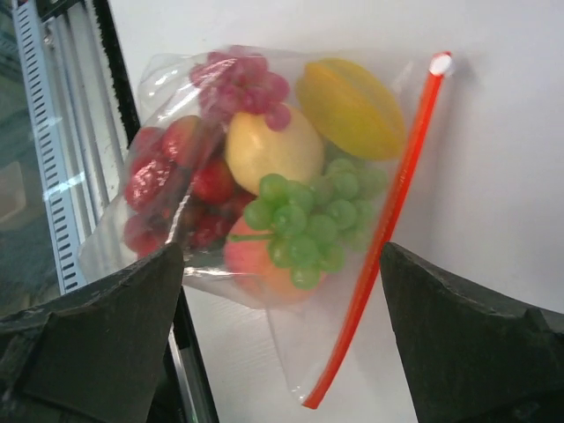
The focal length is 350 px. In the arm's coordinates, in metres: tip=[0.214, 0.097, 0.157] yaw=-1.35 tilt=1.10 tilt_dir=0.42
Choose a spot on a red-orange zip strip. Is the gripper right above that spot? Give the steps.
Red-orange zip strip: at (398, 191)
Spot straight below the gripper: (313, 254)
Gap right in the image ~ 0.047 m
Gap up in the image ~ 0.046 m
Image right, in the arm's axes = (cos(yaw), sin(yaw)) = (cos(-1.35), sin(-1.35)) = (0.219, -0.976)
Image up, in the arm's axes = (-sin(yaw), cos(yaw)) = (0.976, 0.219)
Move = gap right * image right + gap up * image up = 0.047 * (0.219, -0.976) + 0.046 * (0.976, 0.219) = (0.055, -0.036) m
New position = tip + move = (0.214, 0.097) + (0.055, -0.036) = (0.269, 0.061) m
Distance to move = sqrt(0.055**2 + (-0.036)**2) = 0.066 m
Lined up (within 0.02 m)? 0.066 >= 0.02, so no
